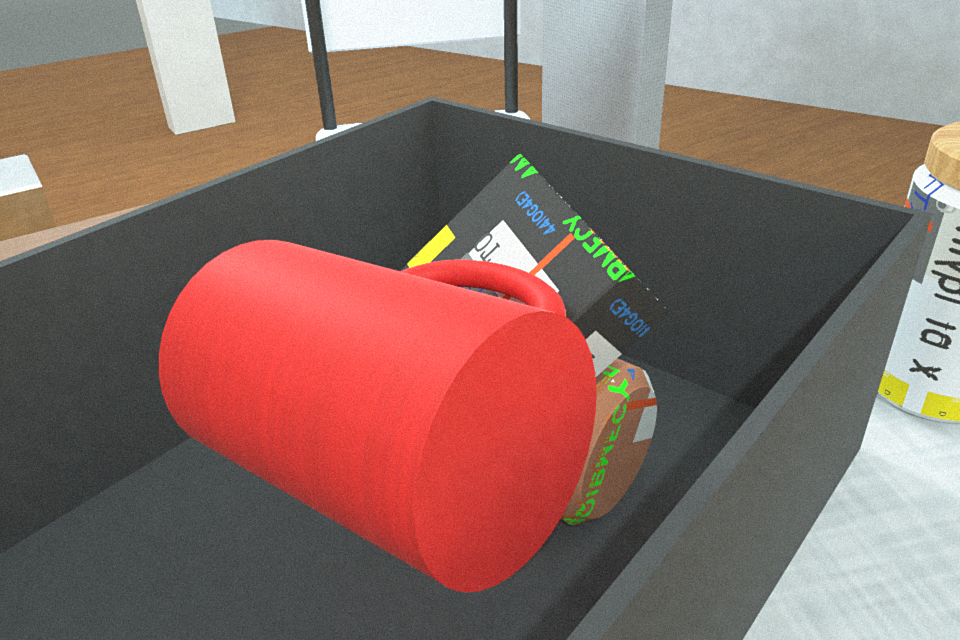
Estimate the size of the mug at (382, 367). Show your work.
Actual size: about 13.0 cm
Edges: (206, 264), (577, 481)
Apparent size = sqrt((577 - 206)^2 + (481 - 264)^2) = 430 px
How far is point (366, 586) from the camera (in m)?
0.306
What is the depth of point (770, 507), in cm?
24.2
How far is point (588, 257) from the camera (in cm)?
26.4
